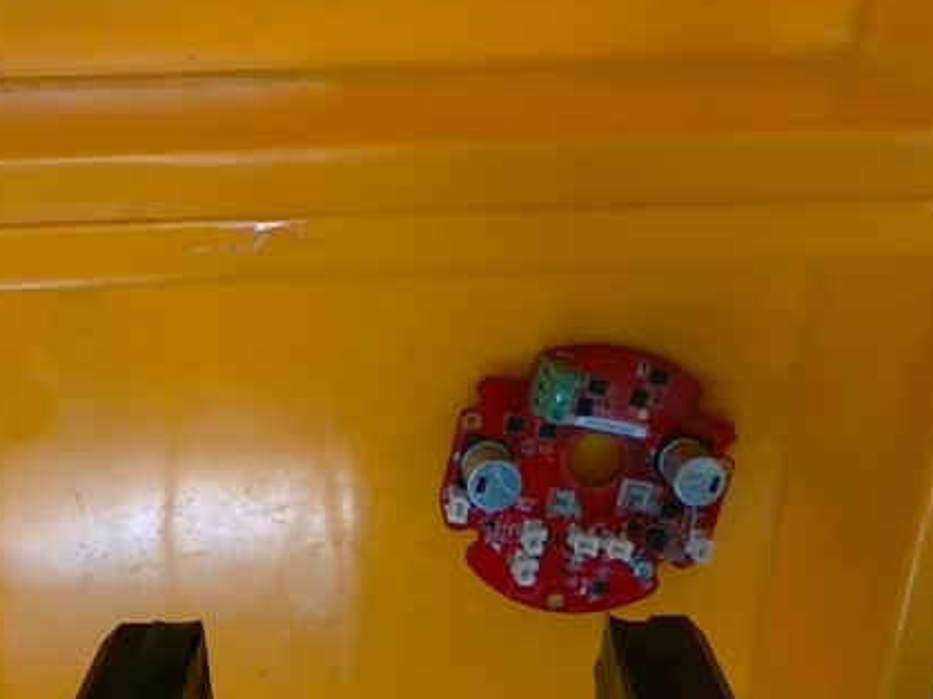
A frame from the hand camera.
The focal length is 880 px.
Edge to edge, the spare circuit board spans 3.5 inches.
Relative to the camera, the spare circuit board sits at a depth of 11.0 inches.
